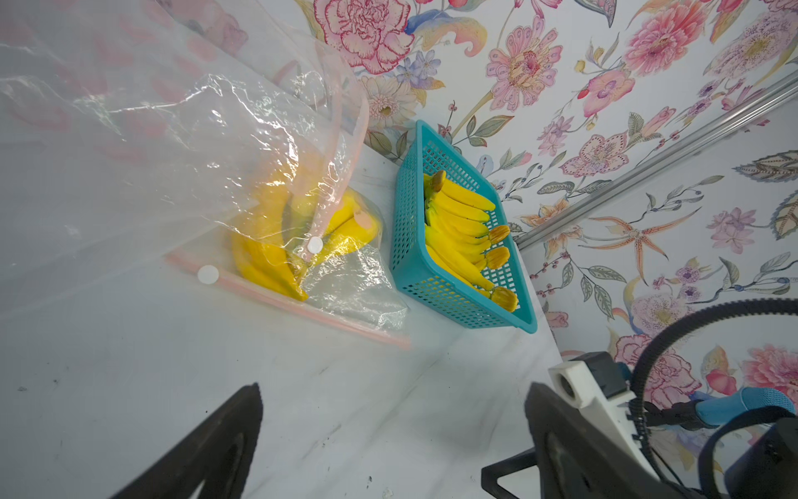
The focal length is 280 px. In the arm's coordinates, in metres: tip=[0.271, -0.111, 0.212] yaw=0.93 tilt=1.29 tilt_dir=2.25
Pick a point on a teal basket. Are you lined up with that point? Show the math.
Teal basket: at (405, 241)
Where the gripper would land if lowered straight down: (222, 460)
Error right in the picture ≈ 0.140 m
Error up in the picture ≈ 0.247 m
Picture right, in the arm's axes = (cos(yaw), sin(yaw)) = (cos(0.93), sin(0.93)) = (0.598, 0.802)
Picture up, in the arm's axes = (-sin(yaw), cos(yaw)) = (-0.802, 0.598)
Move = error right × picture right + error up × picture up = 0.140 × (0.598, 0.802) + 0.247 × (-0.802, 0.598) = (-0.114, 0.260) m
New position = tip + move = (0.271, -0.111) + (-0.114, 0.260) = (0.157, 0.149) m
Distance to move = √((-0.114)² + 0.260²) = 0.284 m
Lined up (within 0.02 m)? 0.284 ≥ 0.02, so no
